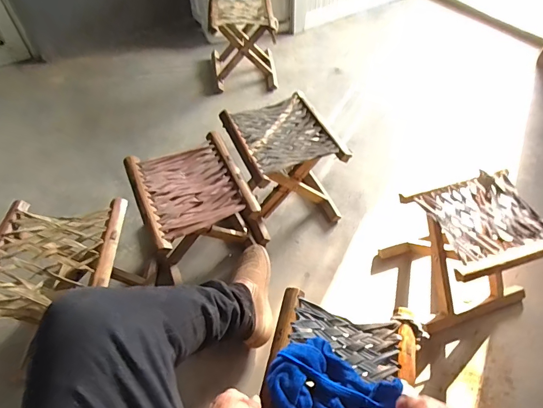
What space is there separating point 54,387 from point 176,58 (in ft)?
4.410

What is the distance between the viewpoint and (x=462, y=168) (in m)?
1.204

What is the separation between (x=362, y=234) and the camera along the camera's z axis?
100.7cm

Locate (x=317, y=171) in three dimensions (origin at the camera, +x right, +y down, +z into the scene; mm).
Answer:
(145, -100, 1156)

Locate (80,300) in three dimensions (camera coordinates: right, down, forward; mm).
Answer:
(-227, 115, 468)

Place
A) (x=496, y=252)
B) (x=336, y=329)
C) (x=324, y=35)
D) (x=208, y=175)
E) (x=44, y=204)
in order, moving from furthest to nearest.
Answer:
1. (x=324, y=35)
2. (x=44, y=204)
3. (x=208, y=175)
4. (x=496, y=252)
5. (x=336, y=329)

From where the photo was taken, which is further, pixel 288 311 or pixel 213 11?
pixel 213 11

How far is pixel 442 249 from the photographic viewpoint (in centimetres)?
80.8

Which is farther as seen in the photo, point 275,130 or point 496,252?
point 275,130

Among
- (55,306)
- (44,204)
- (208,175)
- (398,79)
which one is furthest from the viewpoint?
(398,79)

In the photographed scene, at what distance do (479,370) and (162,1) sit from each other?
5.838 feet

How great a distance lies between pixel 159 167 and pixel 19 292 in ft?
1.160

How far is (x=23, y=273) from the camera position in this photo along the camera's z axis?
708 millimetres

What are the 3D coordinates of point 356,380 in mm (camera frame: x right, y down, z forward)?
(121, 249, 527)

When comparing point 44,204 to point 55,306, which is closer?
point 55,306

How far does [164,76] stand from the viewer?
1.442m

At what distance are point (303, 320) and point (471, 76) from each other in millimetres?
1512

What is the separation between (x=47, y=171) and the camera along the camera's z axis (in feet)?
3.673

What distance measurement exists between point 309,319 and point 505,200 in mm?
507

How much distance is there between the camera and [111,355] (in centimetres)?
43.1

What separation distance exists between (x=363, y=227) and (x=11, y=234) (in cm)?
79.2

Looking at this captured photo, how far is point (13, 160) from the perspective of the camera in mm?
1222

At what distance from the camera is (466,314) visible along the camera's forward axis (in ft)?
2.727
